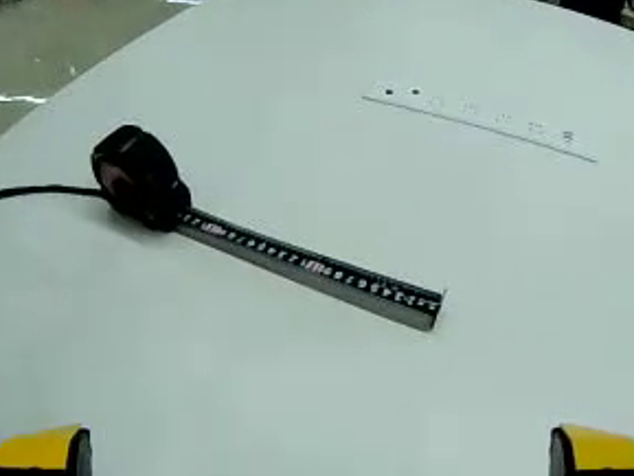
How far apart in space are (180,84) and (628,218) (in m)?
0.576

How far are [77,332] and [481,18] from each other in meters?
0.812

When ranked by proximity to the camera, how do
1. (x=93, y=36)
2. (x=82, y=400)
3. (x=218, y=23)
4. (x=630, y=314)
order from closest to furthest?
(x=82, y=400), (x=630, y=314), (x=218, y=23), (x=93, y=36)

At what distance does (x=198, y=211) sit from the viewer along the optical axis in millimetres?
409

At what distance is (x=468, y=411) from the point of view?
290 millimetres

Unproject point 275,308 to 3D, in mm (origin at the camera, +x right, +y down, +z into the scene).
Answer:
(-32, 54, 351)

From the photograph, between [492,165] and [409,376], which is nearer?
[409,376]

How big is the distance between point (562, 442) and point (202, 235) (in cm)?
34.3

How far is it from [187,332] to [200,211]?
0.119 meters

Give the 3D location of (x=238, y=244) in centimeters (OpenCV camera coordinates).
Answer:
(-6.5, 0.6, 38.2)

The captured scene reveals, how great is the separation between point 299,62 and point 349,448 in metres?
0.518

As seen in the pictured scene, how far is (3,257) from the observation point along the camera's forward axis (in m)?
0.389

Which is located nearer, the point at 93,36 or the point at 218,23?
the point at 218,23

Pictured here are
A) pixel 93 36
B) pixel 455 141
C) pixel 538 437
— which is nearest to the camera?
pixel 538 437

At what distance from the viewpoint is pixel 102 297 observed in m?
0.358

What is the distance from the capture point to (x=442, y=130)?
19.89 inches

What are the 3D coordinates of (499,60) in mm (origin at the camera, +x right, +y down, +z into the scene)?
(280, -271, 638)

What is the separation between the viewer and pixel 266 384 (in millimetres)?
308

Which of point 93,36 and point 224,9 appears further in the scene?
point 93,36

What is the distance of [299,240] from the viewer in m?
0.397

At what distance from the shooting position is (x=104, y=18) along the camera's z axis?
115.43 inches

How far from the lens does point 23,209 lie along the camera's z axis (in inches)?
17.09

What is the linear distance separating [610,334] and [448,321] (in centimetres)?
14.2
